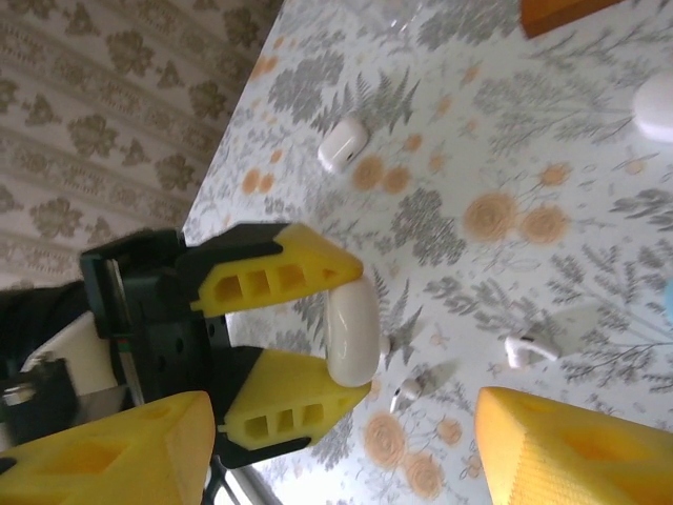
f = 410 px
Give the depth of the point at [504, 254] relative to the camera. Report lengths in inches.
Approximately 12 inches.
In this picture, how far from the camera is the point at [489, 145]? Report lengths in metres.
Roughly 0.34 metres.
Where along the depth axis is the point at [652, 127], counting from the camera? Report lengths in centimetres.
It's 24 centimetres away.
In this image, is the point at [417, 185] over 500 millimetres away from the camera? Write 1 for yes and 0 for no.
0
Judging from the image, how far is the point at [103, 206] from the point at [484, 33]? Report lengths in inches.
Roughly 24 inches.
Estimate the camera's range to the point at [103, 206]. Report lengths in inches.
I'd estimate 26 inches.
